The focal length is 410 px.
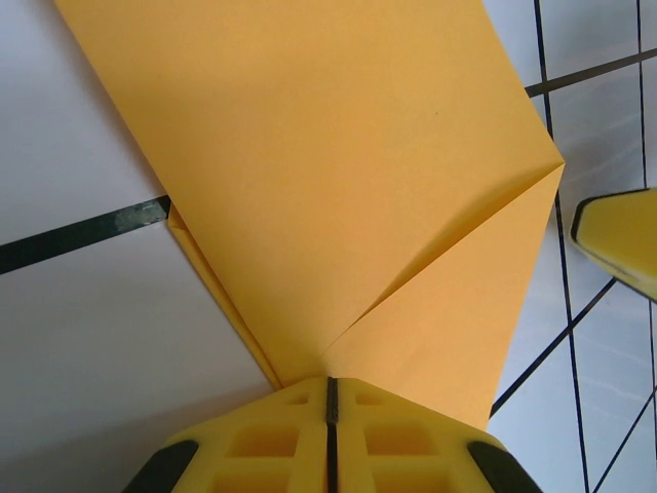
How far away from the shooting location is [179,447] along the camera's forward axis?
62mm

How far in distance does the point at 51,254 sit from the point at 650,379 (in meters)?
0.316

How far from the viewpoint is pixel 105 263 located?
6.6 cm

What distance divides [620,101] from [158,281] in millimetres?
219

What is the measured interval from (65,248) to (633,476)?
318 millimetres

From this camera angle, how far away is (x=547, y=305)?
16.0cm

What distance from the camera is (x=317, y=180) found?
0.087 metres

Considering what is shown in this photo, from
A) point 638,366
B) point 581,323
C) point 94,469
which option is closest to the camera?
point 94,469

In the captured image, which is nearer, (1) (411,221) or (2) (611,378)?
(1) (411,221)

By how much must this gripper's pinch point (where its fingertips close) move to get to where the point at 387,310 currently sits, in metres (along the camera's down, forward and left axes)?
(-0.019, 0.007, -0.014)

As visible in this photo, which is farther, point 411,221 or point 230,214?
point 411,221

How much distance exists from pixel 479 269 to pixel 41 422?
4.41 inches

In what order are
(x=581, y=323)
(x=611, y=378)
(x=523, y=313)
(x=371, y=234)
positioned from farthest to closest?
1. (x=611, y=378)
2. (x=581, y=323)
3. (x=523, y=313)
4. (x=371, y=234)

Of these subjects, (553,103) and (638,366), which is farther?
(638,366)

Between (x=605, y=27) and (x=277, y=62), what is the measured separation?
0.170m

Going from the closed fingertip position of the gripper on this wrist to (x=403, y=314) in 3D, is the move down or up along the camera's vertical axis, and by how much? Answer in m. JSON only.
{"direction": "up", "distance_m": 0.017}

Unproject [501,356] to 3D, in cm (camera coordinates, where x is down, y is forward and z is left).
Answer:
(3.7, 13.7, -5.9)

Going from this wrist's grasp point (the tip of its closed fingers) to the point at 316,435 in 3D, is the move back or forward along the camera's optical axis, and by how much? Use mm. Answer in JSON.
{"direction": "back", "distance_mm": 29}

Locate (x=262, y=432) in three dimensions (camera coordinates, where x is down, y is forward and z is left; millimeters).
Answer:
(32, 70, 11)

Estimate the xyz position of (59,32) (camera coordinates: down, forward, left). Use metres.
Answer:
(-0.032, 0.060, 0.040)

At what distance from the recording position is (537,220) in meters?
0.146

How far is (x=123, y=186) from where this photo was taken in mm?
67

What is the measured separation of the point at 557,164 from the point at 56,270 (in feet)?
0.527

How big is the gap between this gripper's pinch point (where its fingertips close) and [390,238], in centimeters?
4.0

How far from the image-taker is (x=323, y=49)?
0.087m

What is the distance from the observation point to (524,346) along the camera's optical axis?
151 mm

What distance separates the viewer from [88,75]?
0.206 feet
